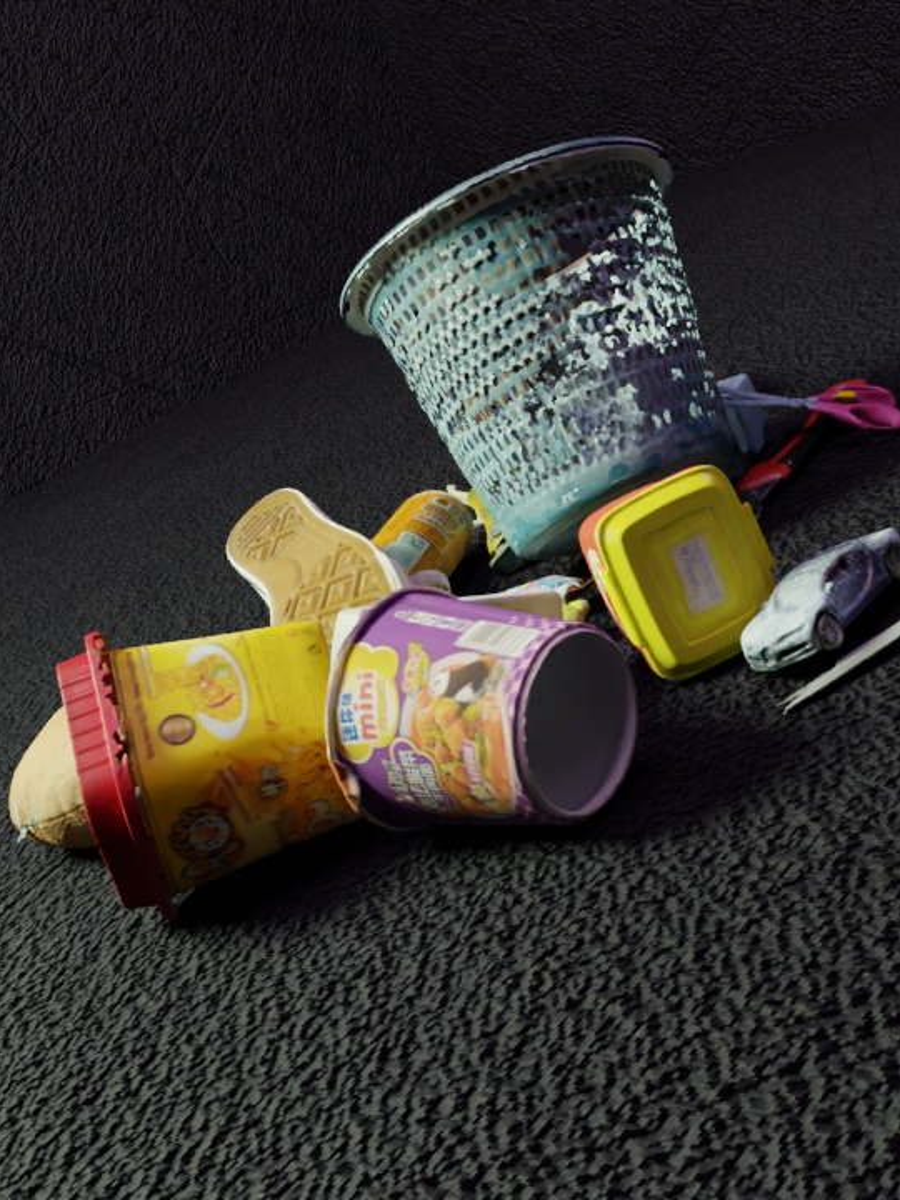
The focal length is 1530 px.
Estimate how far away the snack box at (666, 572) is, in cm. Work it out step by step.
Edges: (644, 486), (729, 659)
Physical span ≈ 9.6 cm
Span in the image = √((729 - 644)² + (659 - 486)²) = 193 px
Depth = focal length · physical span / span in the image = 1530 · 9.6 / 193 = 76.1 cm
